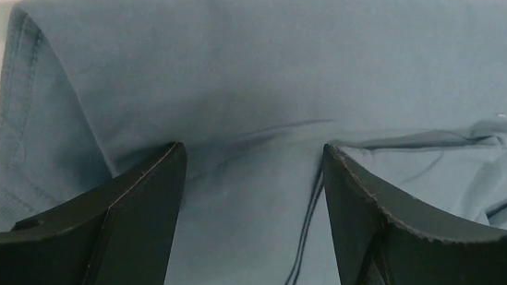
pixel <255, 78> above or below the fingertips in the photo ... above
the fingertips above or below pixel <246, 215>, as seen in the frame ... above
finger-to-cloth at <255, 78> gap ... 32 millimeters
